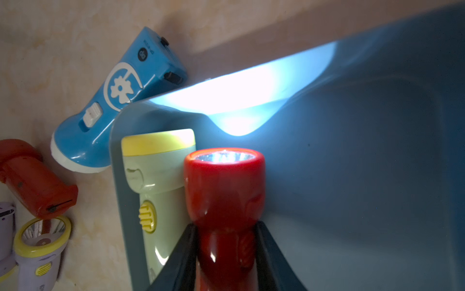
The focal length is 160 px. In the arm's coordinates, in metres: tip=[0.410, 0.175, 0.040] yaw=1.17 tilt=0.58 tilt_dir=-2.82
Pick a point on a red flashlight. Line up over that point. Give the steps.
Red flashlight: pixel (223, 173)
Spot straight below the gripper: (227, 233)
Offset right in the image ≈ 0.005 m, ignoring height (the point only appears left of the landing spot because of the viewpoint)
Offset up in the image ≈ 0.037 m
Image right, in the arm's axes = (cos(yaw), sin(yaw)) = (cos(1.17), sin(1.17)) = (0.390, 0.921)
Image up, in the arm's axes = (-sin(yaw), cos(yaw)) = (-0.921, 0.390)
Move = offset right * image right + offset up * image up = 0.005 * (0.390, 0.921) + 0.037 * (-0.921, 0.390) = (-0.032, 0.019) m
New position = tip + move = (0.410, 0.175) + (-0.032, 0.019) = (0.378, 0.194) m
Distance to move = sqrt((-0.032)^2 + 0.019^2) = 0.037 m
Lined up to begin with (within 0.02 m)? 0.037 >= 0.02, so no
